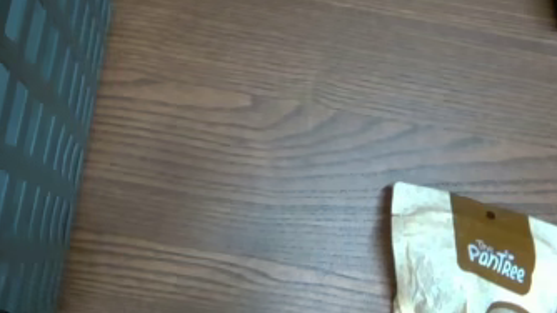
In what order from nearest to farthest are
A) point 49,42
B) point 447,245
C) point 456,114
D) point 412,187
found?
point 49,42 < point 447,245 < point 412,187 < point 456,114

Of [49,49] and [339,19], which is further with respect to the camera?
[339,19]

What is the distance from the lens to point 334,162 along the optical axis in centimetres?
41.8

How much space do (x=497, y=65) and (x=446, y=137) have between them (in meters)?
0.079

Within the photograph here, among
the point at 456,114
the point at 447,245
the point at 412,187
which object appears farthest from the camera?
the point at 456,114

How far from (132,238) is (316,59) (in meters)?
0.197

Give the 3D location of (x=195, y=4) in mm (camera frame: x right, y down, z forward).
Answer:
(-66, -122, 434)

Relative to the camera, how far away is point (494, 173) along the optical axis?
42.7 centimetres

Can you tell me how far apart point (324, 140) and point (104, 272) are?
189 mm

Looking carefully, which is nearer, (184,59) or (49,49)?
(49,49)

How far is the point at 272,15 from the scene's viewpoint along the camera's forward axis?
437 millimetres

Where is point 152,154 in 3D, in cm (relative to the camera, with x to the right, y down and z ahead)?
(-9.4, -0.2, 40.7)

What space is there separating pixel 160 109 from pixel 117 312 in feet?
0.497

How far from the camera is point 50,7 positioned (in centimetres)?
24.5

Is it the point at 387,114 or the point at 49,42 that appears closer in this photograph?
the point at 49,42

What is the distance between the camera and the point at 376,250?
16.04 inches

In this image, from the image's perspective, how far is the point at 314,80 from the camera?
429 millimetres

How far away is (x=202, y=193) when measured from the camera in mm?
405

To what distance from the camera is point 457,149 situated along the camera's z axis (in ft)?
1.406

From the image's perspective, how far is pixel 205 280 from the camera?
1.291 feet

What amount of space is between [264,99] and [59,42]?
0.599ft

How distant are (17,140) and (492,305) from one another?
1.037ft

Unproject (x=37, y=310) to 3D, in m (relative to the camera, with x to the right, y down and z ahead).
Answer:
(-0.133, 0.085, 0.299)
